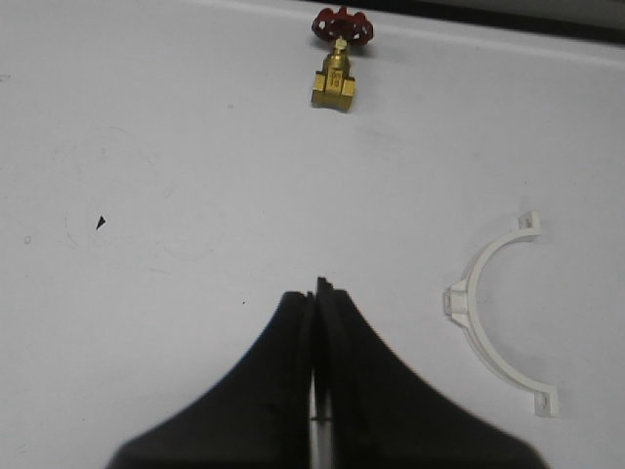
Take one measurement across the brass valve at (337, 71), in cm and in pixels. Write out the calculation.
Real span: about 5.7 cm
Opposite edges: (331, 106), (343, 38)
Apparent span = sqrt((343 - 331)^2 + (106 - 38)^2) = 69 px
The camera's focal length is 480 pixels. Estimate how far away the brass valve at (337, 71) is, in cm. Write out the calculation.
Depth = focal length * real span / apparent span = 480 * 5.7 / 69 = 39.7 cm
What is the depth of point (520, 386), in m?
0.35
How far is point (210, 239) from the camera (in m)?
0.36
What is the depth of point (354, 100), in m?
0.42
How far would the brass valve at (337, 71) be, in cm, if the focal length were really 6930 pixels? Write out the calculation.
Depth = focal length * real span / apparent span = 6930 * 5.7 / 69 = 572.5 cm
